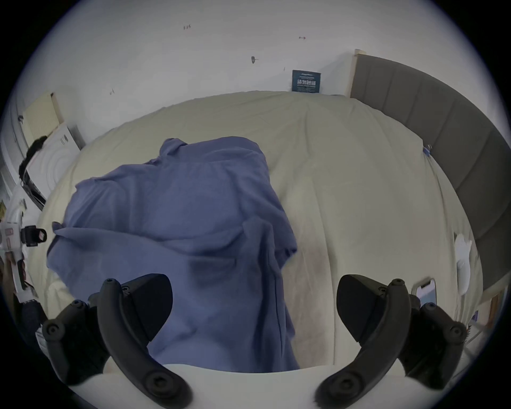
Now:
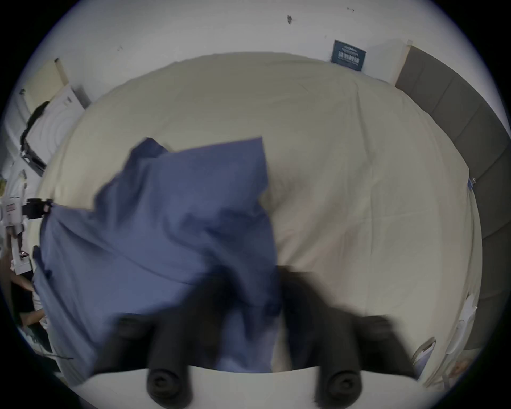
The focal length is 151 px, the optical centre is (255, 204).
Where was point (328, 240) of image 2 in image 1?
[283, 204]
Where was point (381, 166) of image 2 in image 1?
[320, 158]
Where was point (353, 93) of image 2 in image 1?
[302, 114]
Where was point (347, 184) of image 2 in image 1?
[293, 173]
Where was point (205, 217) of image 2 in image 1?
[207, 201]
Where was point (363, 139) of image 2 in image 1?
[306, 144]
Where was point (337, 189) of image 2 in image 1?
[286, 177]
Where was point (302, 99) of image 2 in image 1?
[262, 128]
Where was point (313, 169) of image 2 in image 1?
[269, 169]
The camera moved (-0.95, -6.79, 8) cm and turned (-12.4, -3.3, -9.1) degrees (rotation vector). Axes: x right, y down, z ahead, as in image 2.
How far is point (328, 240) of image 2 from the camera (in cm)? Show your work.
In image 1: (283, 204)
Lens distortion: too large to triangulate
Depth ≈ 11.8 cm
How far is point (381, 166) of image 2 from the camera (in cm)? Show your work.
In image 1: (320, 158)
Lens distortion: too large to triangulate
Depth ≈ 14.5 cm
